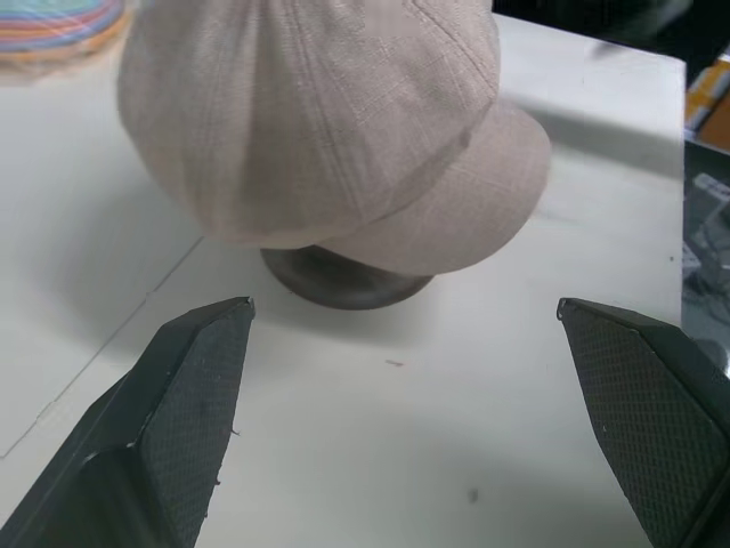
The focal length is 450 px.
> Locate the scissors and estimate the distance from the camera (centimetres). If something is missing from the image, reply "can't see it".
can't see it
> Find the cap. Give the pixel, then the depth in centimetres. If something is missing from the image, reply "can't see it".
(x=318, y=114), 14.4cm
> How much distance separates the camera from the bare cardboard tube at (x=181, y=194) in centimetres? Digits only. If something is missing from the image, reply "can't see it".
can't see it
